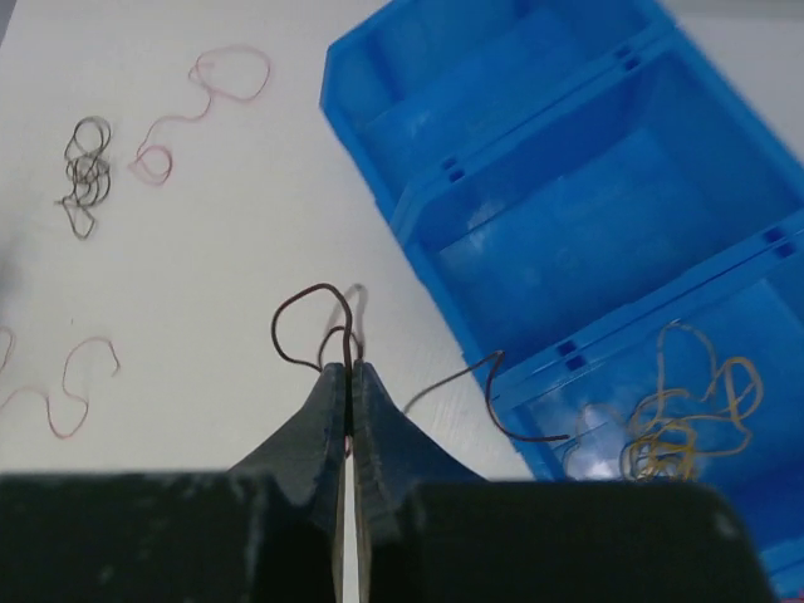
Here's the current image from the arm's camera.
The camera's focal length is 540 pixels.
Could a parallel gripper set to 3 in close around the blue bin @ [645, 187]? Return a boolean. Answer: false
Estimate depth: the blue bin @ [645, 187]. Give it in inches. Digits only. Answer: 17.8
